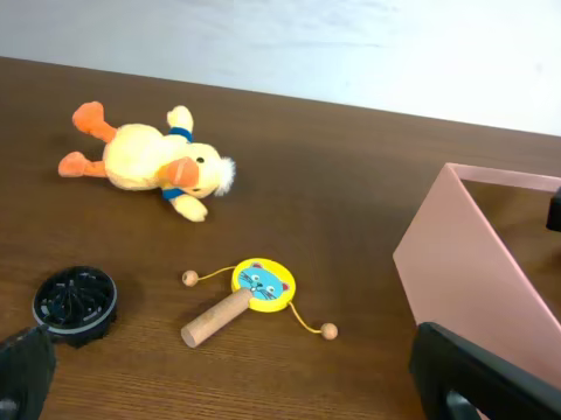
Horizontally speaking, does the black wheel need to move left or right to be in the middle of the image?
Right
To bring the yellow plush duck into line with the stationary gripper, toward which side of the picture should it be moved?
Right
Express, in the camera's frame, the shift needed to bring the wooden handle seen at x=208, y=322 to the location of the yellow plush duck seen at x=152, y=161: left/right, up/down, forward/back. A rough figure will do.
56 millimetres to the left / 118 millimetres up / 86 millimetres forward
